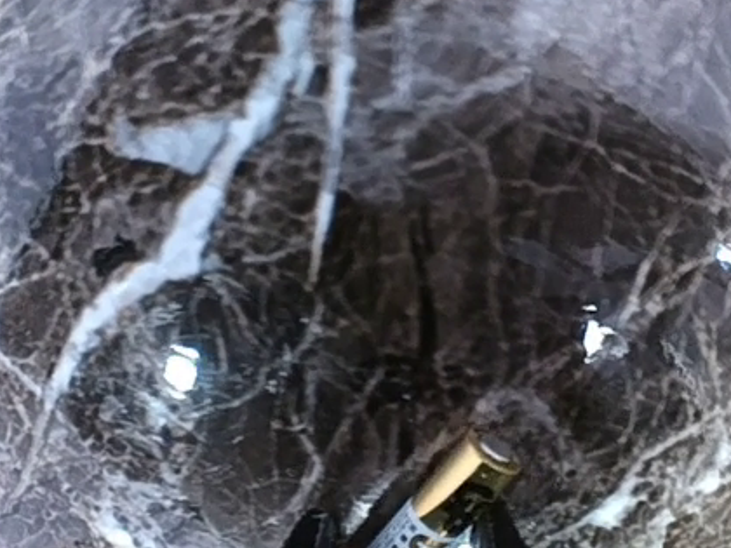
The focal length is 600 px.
What's the camera depth reading for the spot at x=479, y=442?
(1) 5.1 cm
(2) 8.6 cm

(2)

Please determine how far apart the spot at x=422, y=79 and the spot at x=479, y=442 are.
(1) 2.7 cm
(2) 10.5 cm
(3) 5.4 cm

(3)

Estimate how far the spot at x=159, y=275 lies from the spot at x=91, y=477 in the physical scene.
(1) 2.6 cm
(2) 4.7 cm

(2)

checking depth order, the spot at x=535, y=265 or the spot at x=91, y=477 nearer the camera?
(1) the spot at x=535, y=265
(2) the spot at x=91, y=477

(1)

how far between the spot at x=140, y=150 and the spot at x=535, y=265
(1) 6.1 cm
(2) 2.8 cm
(3) 9.0 cm
(4) 4.1 cm

(1)

Please report the distance between the lens and the spot at x=422, y=79.
(1) 2.0 cm
(2) 3.9 cm
(3) 1.0 cm
(4) 7.7 cm

(4)

